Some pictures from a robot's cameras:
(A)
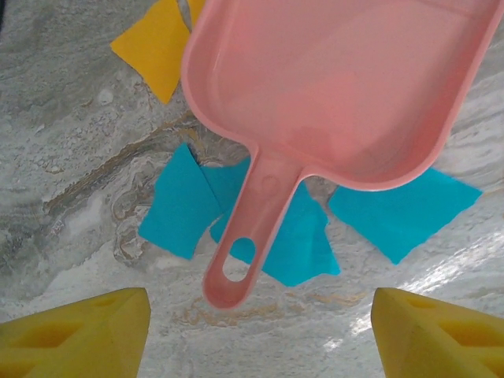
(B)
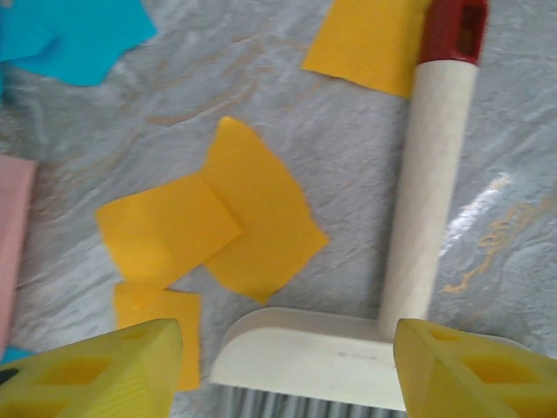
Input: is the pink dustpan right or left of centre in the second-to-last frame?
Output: right
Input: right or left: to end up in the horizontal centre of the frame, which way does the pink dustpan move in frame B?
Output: right
